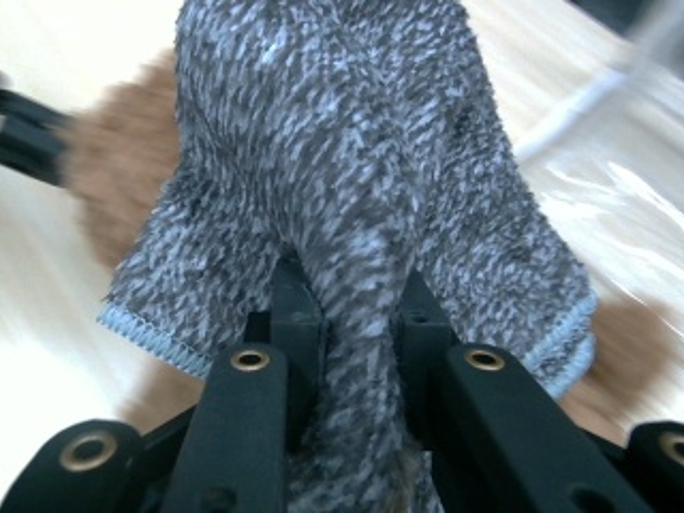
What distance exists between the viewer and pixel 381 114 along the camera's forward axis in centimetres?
9.0

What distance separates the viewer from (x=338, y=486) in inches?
2.97

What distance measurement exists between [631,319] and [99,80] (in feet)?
1.279

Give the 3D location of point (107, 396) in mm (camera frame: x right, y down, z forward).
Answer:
(-119, 72, 227)

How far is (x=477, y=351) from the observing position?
0.076 metres

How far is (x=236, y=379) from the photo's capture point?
0.216ft

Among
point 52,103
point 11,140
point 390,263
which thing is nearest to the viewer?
point 390,263

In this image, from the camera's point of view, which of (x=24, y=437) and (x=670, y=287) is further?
(x=670, y=287)

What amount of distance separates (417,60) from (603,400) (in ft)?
0.794

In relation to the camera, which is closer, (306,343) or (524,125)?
(306,343)

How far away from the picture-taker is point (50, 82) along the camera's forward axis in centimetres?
30.9

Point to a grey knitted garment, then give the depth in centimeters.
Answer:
(351, 161), 8.4 centimeters

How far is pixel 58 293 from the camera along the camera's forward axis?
24.5cm

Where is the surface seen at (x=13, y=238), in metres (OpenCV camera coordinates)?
(-0.192, -0.011, 0.254)

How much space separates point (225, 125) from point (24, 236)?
9.13 inches

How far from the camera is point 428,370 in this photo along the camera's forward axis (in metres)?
0.080

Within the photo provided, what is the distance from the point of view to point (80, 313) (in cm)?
24.3

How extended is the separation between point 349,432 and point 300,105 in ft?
0.191
